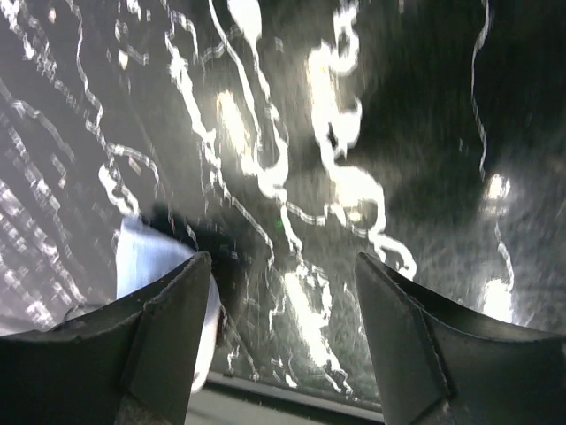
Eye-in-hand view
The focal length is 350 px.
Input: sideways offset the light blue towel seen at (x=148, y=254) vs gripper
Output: 0.094 meters to the left
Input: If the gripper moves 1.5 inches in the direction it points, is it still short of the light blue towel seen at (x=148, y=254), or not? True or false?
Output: true
